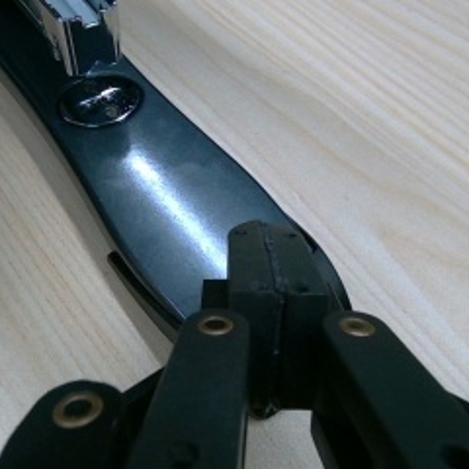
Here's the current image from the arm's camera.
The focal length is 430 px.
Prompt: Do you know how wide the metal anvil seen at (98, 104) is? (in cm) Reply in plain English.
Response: That'd be about 2.6 cm.

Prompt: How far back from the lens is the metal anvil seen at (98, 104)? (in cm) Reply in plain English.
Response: Around 14.5 cm.

